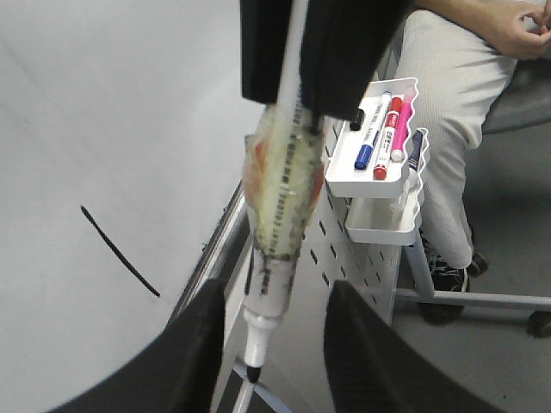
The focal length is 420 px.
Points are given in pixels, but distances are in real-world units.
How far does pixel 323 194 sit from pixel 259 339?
0.377 m

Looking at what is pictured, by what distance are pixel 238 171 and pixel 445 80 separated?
557mm

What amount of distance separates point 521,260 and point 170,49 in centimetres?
117.9

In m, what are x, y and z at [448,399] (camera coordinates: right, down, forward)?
(0.026, 0.032, 0.066)

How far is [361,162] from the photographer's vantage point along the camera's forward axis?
0.501 m

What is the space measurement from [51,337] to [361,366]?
16.0 centimetres

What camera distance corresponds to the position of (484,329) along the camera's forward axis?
1.013m

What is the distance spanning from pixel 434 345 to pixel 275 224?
105.7 centimetres

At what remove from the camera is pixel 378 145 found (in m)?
0.520

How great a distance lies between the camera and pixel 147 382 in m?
0.068

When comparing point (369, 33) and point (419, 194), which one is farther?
point (419, 194)

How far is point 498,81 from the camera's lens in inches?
30.09

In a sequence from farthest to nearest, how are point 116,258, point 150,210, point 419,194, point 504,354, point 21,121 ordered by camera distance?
point 504,354, point 419,194, point 150,210, point 116,258, point 21,121

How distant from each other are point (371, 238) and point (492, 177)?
1.033 m

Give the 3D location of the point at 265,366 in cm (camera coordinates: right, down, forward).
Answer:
(-0.8, 14.2, 34.3)

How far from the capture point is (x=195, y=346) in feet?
0.258

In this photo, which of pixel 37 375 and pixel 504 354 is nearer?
pixel 37 375

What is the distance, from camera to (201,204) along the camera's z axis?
278 millimetres

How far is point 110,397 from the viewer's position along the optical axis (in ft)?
0.209

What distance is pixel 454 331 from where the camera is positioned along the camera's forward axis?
3.384 ft

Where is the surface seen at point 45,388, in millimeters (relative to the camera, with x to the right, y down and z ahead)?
(-98, 85, 182)

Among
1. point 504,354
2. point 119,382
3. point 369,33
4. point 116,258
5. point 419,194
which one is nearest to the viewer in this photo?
point 119,382

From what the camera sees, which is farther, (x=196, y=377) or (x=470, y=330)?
(x=470, y=330)
